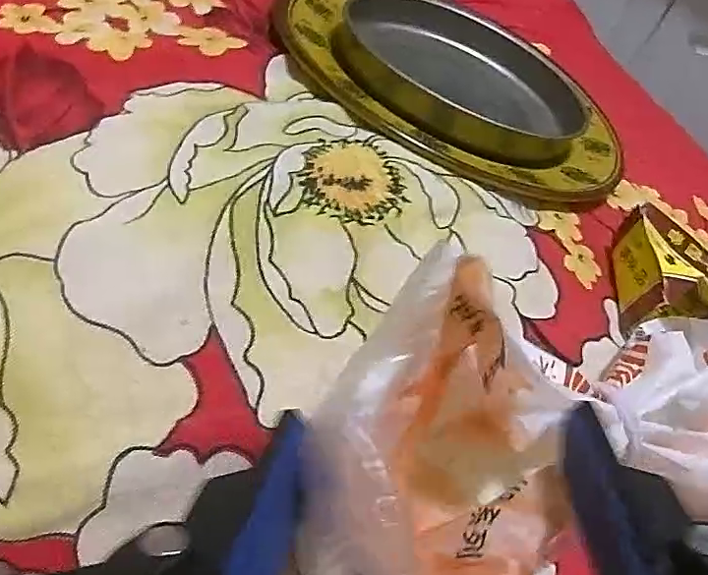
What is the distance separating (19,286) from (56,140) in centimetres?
5.8

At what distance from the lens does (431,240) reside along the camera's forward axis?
196 mm

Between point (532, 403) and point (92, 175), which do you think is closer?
point (532, 403)

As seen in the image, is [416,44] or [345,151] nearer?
[345,151]

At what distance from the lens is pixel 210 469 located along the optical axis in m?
0.122

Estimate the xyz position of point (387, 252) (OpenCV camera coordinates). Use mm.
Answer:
(10, -11, 182)

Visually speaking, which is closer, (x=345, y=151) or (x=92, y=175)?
(x=92, y=175)

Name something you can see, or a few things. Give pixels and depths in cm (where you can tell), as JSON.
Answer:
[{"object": "small yellow carton", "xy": [666, 266], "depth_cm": 20.2}, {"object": "round gold-rimmed tin lid", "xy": [450, 88]}]

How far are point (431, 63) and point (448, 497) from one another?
26.0 cm

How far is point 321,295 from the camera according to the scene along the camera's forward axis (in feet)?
0.530

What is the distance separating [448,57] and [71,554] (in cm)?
30.3

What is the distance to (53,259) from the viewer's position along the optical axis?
135 millimetres

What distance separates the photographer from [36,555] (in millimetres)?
97

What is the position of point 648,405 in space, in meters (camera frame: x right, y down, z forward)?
(0.070, 0.029, 0.132)

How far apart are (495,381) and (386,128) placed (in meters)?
0.149

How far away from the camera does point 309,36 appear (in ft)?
0.841

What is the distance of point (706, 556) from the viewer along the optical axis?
65 millimetres

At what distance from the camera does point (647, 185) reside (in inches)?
11.98
